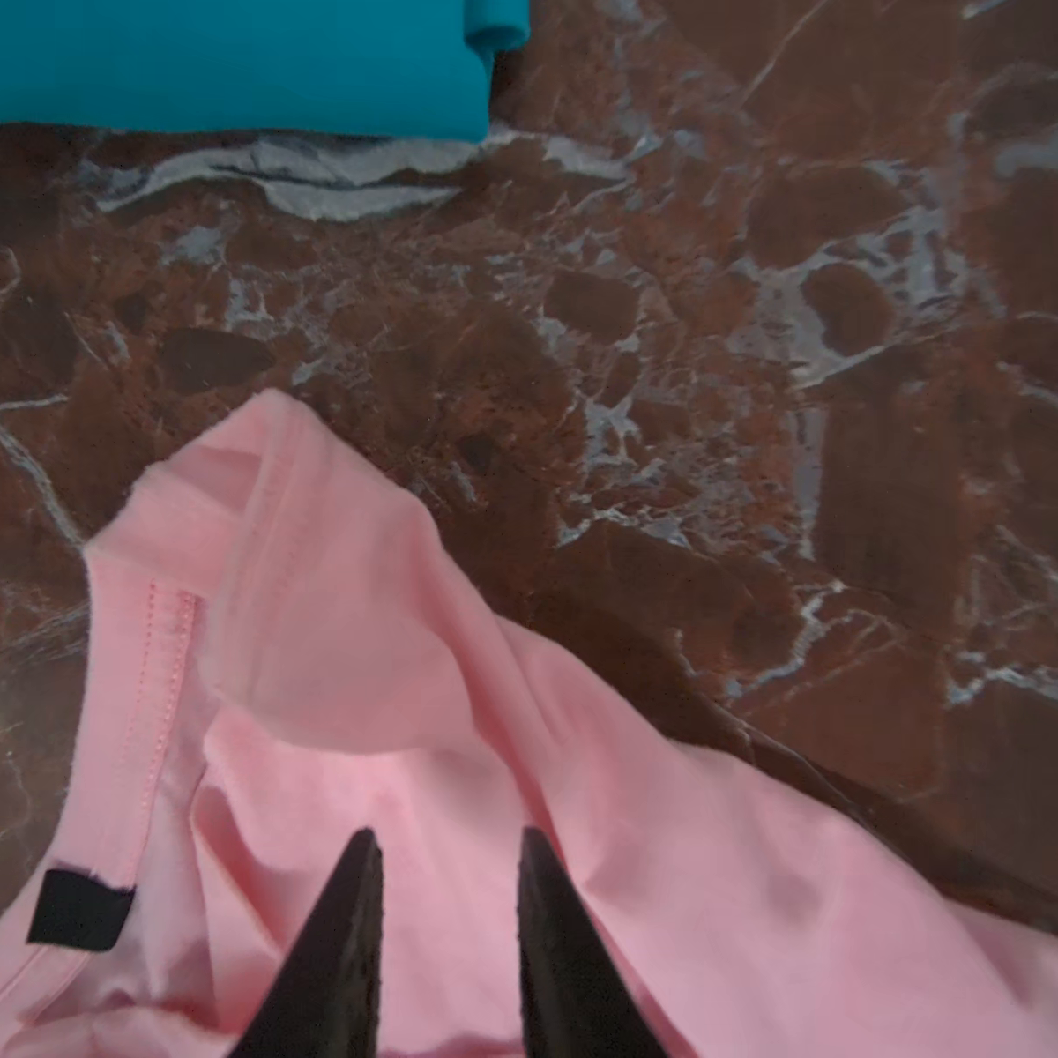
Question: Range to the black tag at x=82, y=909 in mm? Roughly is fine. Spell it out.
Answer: one hundred forty-one millimetres

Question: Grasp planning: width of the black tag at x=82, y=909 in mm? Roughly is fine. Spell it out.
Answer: twenty-one millimetres

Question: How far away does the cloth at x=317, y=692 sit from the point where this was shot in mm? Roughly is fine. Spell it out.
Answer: one hundred nine millimetres

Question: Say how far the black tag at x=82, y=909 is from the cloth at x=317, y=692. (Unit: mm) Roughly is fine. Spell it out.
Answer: ninety-one millimetres

